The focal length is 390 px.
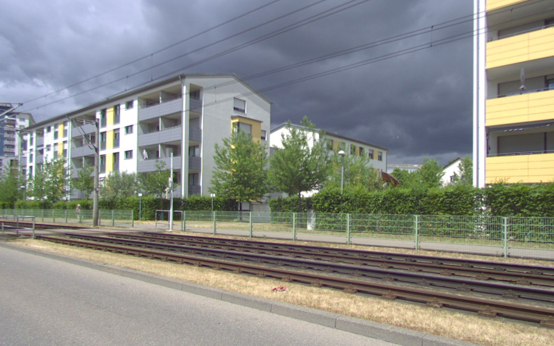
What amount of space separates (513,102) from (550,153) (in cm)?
333

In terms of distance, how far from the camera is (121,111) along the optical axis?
44.8 m

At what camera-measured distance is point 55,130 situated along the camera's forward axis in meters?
57.9

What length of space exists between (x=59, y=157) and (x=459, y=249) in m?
49.3

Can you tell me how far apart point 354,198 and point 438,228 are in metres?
4.31

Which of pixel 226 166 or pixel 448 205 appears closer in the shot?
pixel 448 205

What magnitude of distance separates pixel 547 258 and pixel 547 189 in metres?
5.35

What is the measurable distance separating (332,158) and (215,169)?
15941mm

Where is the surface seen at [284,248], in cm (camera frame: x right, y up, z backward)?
(26, -271, -1415)

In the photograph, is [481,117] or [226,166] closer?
[481,117]

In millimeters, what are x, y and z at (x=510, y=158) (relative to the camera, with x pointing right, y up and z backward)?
(10814, 635, -17932)

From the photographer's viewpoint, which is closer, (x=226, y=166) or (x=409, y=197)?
(x=409, y=197)

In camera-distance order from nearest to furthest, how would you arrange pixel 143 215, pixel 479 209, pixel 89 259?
pixel 89 259
pixel 479 209
pixel 143 215

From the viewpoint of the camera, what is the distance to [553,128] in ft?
61.2

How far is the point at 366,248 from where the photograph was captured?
1294cm

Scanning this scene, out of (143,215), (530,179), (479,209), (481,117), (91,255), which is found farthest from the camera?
(143,215)

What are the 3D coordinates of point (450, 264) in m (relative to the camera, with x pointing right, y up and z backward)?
(4.60, -2.37, -10.14)

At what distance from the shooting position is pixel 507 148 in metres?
20.0

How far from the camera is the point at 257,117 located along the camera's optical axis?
44.6m

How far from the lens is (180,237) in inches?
711

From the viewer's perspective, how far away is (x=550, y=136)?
18.8 metres

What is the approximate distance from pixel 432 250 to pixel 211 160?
29.9 meters

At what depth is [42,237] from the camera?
17414mm
